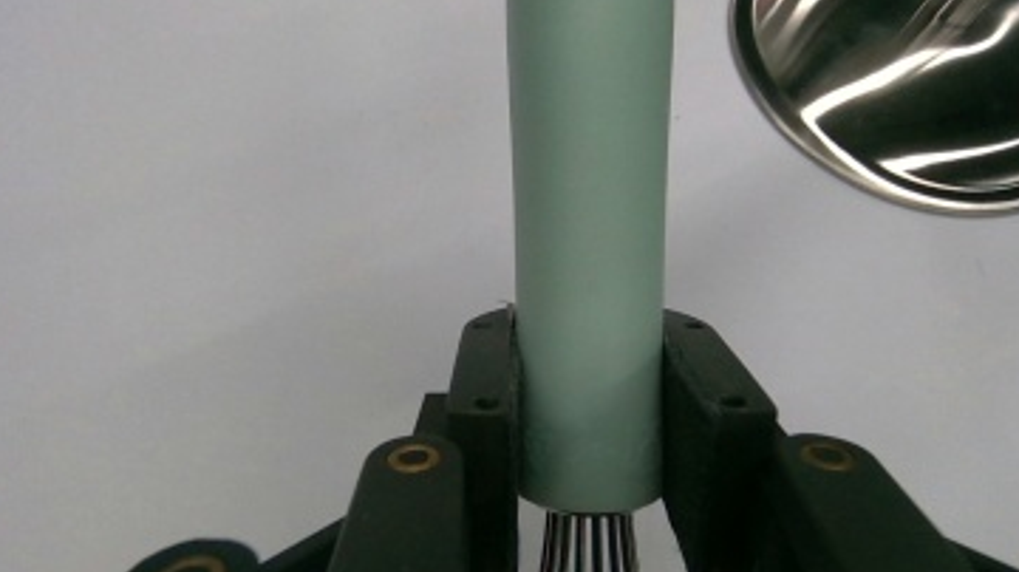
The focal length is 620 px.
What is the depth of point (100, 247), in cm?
18.6
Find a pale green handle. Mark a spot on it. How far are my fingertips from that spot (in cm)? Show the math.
Where the fingertips would meet: pixel (570, 366), depth ≈ 11.4 cm
Pale green handle: pixel (590, 32), depth ≈ 7.6 cm
Ahead = object depth - fingertip depth = 7.6 - 11.4 = -3.8 cm
Right of the fingertips ≈ -0.1 cm
Down from the fingertips ≈ -4.4 cm
Total distance = √(ahead² + right² + down²) = √((-3.8)² + (-0.1)² + (-4.4)²) = 5.8 cm
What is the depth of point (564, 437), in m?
0.089
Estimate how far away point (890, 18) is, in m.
0.228
